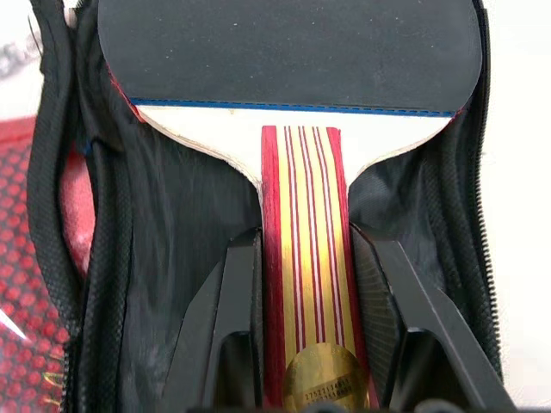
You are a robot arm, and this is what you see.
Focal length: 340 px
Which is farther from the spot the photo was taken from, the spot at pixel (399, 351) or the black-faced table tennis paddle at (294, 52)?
the black-faced table tennis paddle at (294, 52)
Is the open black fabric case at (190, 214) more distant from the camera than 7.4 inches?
no
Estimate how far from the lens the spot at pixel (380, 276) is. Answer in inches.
2.8 inches
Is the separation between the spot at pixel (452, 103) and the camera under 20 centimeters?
yes
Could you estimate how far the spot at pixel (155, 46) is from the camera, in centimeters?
11.5 centimeters
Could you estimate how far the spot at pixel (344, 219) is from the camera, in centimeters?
9.3 centimeters
